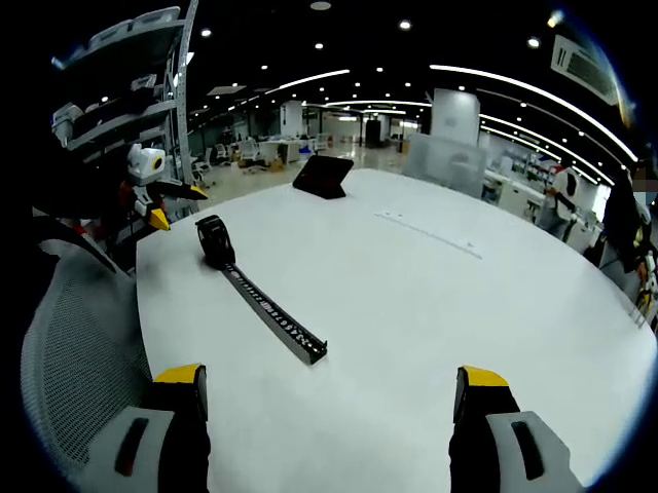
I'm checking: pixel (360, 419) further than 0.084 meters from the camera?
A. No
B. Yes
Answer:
B
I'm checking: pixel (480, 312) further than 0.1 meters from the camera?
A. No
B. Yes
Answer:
B
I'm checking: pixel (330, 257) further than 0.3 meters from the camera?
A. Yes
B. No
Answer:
A
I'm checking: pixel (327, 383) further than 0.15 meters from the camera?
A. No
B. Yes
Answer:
B
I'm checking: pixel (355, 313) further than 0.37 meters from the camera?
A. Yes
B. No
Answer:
B
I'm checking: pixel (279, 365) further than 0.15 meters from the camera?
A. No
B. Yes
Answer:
B
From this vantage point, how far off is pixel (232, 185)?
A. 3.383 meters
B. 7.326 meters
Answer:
A
